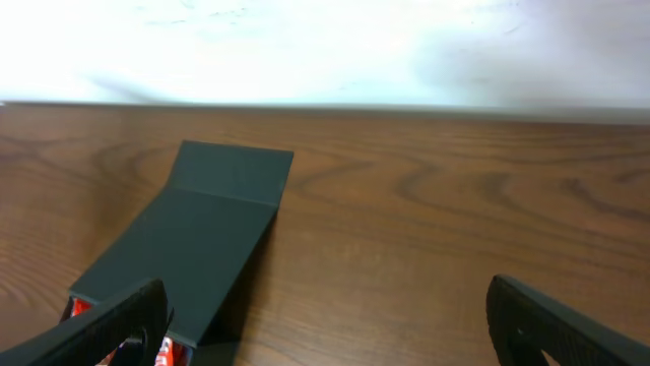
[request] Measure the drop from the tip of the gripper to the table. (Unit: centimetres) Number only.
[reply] 28.1
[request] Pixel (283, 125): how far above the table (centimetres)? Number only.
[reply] 0.0
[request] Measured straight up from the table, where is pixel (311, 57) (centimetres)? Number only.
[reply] 6.7
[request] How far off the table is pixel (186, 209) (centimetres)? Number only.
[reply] 1.5
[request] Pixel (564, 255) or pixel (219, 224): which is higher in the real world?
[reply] pixel (219, 224)
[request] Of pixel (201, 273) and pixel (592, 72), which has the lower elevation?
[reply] pixel (592, 72)
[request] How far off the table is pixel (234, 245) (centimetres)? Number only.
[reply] 3.1
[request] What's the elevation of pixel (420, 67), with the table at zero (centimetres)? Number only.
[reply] 4.2
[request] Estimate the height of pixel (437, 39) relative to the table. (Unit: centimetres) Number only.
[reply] 8.2
